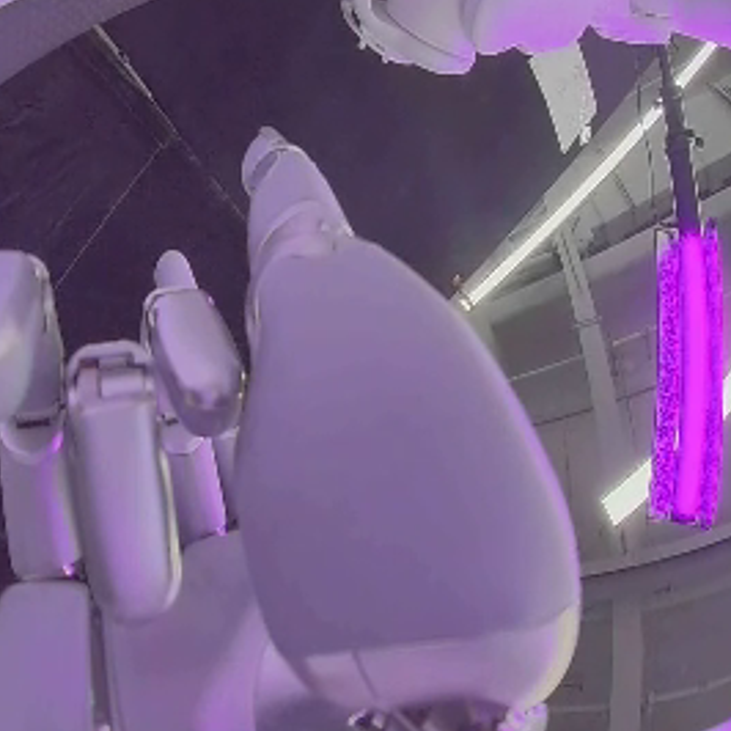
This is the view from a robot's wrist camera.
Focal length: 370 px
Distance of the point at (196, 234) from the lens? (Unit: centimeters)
89.2 cm.

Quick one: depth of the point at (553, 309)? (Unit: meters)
3.021 m.

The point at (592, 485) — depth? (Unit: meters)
2.575 m.

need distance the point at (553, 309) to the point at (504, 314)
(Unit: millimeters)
481 mm.

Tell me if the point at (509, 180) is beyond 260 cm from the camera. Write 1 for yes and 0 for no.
0

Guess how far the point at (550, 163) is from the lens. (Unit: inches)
47.0 in.

